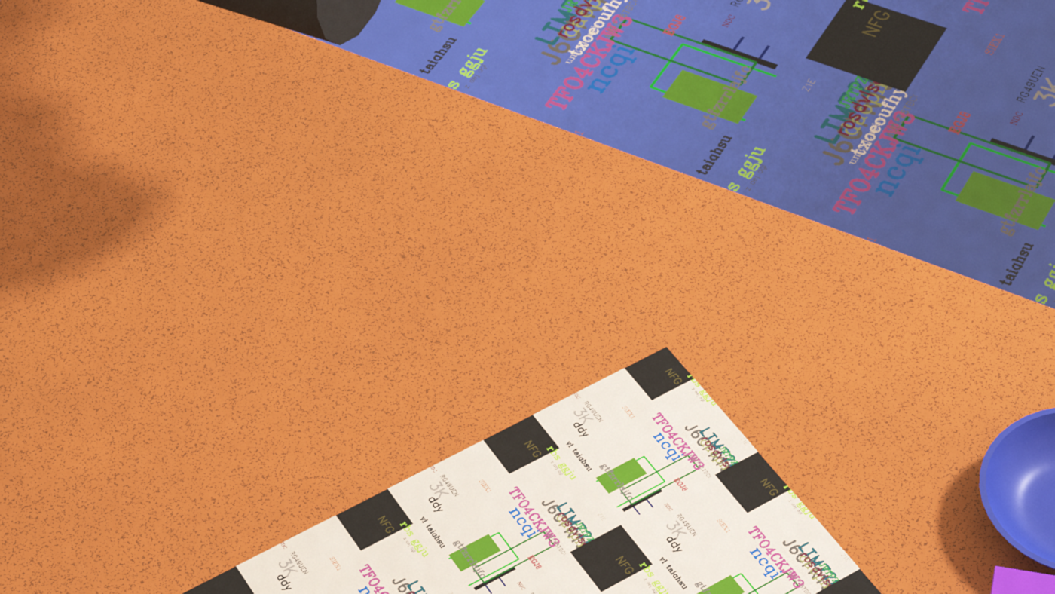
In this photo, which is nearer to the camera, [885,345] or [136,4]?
[885,345]

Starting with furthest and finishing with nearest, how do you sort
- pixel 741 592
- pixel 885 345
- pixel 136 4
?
pixel 136 4 > pixel 885 345 > pixel 741 592

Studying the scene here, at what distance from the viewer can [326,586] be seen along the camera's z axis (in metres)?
1.178

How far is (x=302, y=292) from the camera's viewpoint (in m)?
1.302

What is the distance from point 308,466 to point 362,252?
14.3 cm

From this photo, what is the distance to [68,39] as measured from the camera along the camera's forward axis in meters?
1.440

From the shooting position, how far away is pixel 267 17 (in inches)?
48.83

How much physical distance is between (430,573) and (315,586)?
2.16 inches

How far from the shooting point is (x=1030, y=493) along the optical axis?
1.190m

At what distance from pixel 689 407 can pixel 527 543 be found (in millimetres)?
114

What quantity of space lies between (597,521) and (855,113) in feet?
4.262

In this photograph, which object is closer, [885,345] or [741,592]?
[741,592]

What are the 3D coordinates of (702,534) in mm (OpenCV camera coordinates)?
(84, 114, 1188)

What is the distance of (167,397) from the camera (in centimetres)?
126.0

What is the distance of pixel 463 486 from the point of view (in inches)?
47.78

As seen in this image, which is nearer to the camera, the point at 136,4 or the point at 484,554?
the point at 484,554

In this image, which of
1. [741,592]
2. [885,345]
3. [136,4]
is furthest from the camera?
[136,4]

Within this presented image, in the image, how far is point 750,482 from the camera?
120.7 cm

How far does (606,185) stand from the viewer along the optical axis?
1.343 m

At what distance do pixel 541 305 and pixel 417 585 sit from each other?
0.600 ft

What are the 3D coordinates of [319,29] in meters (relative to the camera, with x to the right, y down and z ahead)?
(-0.103, -0.132, 1.227)

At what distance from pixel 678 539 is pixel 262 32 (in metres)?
0.430

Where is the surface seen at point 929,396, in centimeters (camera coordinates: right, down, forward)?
(20.0, 5.0, 123.7)
